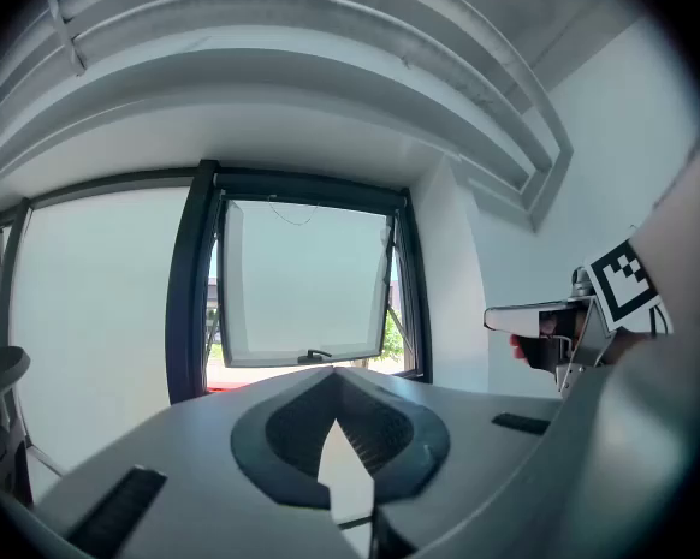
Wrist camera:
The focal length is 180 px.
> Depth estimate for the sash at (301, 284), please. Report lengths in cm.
About 82.5 cm.
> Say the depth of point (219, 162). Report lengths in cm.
About 55.7 cm.
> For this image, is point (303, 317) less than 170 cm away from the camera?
Yes.
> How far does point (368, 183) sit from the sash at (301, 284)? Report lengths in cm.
About 58.5 cm.
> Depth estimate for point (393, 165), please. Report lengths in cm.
About 69.5 cm.
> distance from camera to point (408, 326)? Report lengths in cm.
About 80.3 cm.
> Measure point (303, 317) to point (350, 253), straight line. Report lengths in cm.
About 39.2 cm.
